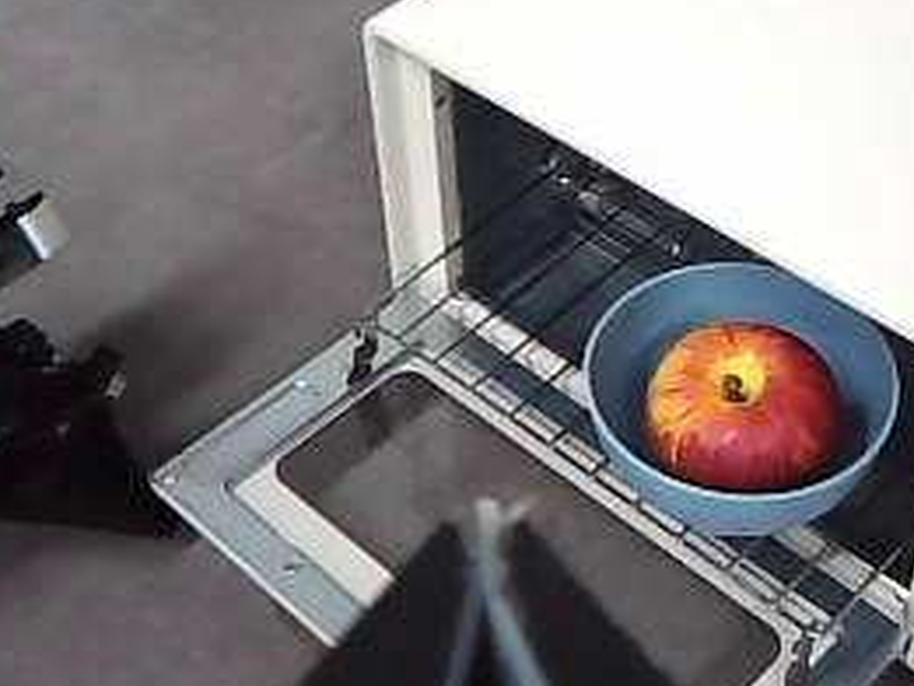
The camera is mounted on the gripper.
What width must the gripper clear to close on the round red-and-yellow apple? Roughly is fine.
Approximately 0.07 meters.
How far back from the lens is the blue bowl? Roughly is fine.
Approximately 0.63 meters.
